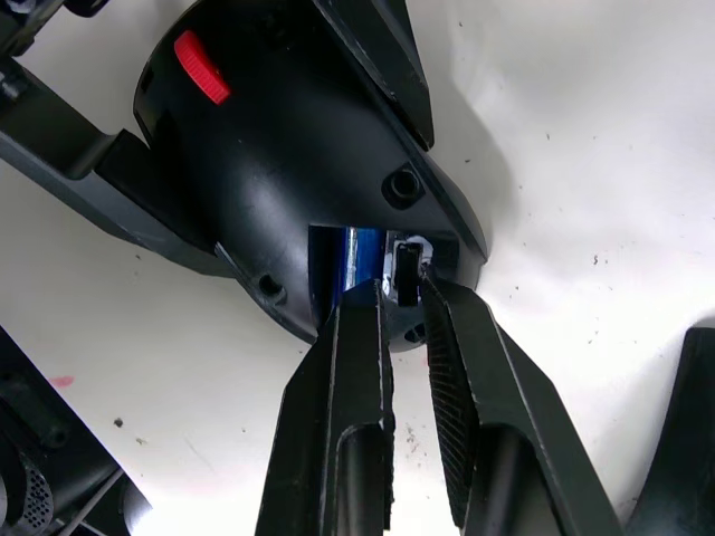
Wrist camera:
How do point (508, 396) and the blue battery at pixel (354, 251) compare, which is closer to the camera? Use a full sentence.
In the comparison between point (508, 396) and the blue battery at pixel (354, 251), the closer to the camera is point (508, 396).
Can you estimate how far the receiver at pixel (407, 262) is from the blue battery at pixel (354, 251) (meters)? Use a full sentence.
Taking depth into account, the blue battery at pixel (354, 251) and the receiver at pixel (407, 262) are 0.013 meters apart.
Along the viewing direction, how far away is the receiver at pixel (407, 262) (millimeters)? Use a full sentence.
In this image, the depth of the receiver at pixel (407, 262) is roughly 108 millimeters.
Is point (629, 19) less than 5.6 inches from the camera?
yes
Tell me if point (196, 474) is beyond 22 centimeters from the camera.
no
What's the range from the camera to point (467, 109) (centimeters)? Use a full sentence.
The range from the camera to point (467, 109) is 11.7 centimeters.
